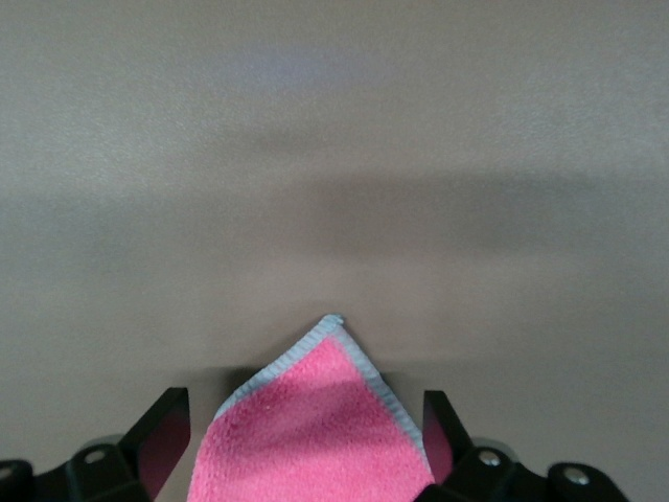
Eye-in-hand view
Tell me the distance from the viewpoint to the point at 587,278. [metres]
0.153 m.

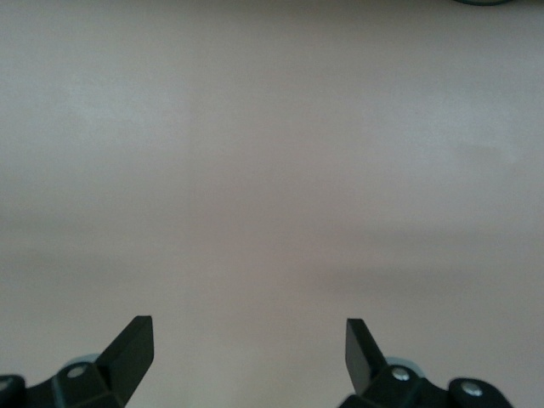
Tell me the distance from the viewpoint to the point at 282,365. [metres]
0.622 m.

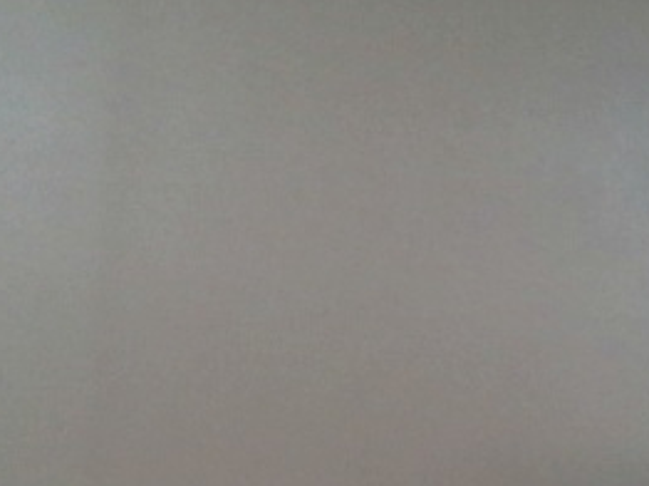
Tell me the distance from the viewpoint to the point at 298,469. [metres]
0.566 m.

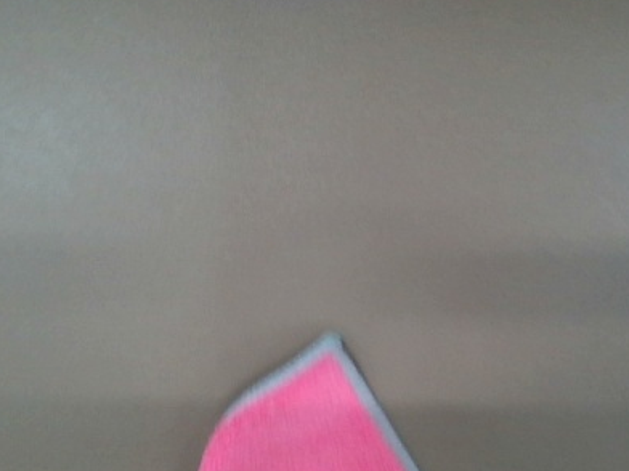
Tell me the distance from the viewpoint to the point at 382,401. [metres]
0.269 m.

